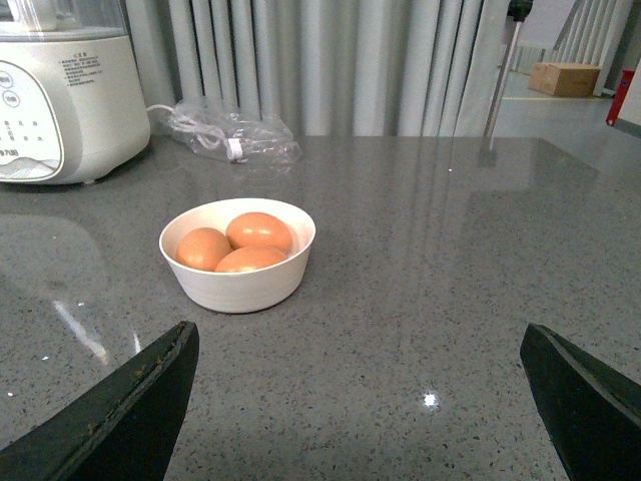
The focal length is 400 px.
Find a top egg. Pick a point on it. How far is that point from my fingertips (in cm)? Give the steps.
Where the fingertips would meet: pixel (352, 334), depth ≈ 10.0 cm
Top egg: pixel (252, 227), depth ≈ 32.8 cm
Ahead = object depth - fingertip depth = 32.8 - 10.0 = 22.8 cm
Right of the fingertips ≈ -6.4 cm
Down from the fingertips ≈ -3.7 cm
Straight-line distance = √(ahead² + right² + down²) = √(22.8² + (-6.4)² + (-3.7)²) = 24.0 cm
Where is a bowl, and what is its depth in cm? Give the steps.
Position in the image: (256, 290)
Edge pixels: (163, 255), (307, 255)
Size in pixels = 307 - 163 = 144 px
Real size ≈ 10.4 cm
Depth = focal length × real size / size in pixels = 400 × 10.4 / 144 = 28.9 cm
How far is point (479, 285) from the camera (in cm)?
32.9
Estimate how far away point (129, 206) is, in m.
0.452
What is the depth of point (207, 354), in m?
0.259
